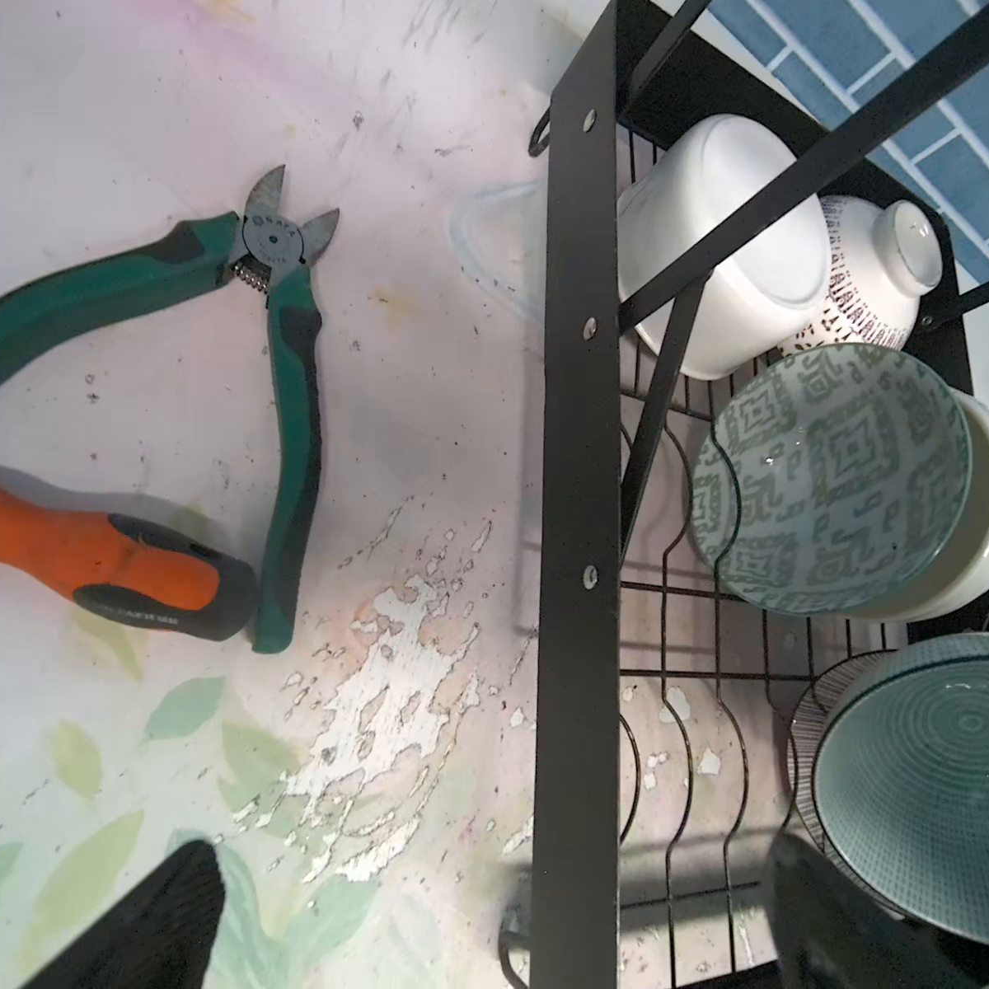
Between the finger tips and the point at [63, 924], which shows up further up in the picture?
The finger tips.
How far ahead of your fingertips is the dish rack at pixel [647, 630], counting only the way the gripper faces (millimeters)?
Around 176mm.
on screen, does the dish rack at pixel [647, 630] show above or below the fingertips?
Above.
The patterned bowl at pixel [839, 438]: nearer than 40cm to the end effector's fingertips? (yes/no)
Yes.
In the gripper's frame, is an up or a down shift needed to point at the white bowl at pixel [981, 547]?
Down.
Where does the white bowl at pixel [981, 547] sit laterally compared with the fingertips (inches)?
Right 8.4in.
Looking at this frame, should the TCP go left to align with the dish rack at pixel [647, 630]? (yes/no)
No.
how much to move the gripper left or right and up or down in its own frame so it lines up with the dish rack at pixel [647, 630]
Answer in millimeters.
Right 87mm / down 81mm.
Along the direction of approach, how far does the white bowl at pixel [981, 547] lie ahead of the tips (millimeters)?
Around 145mm.
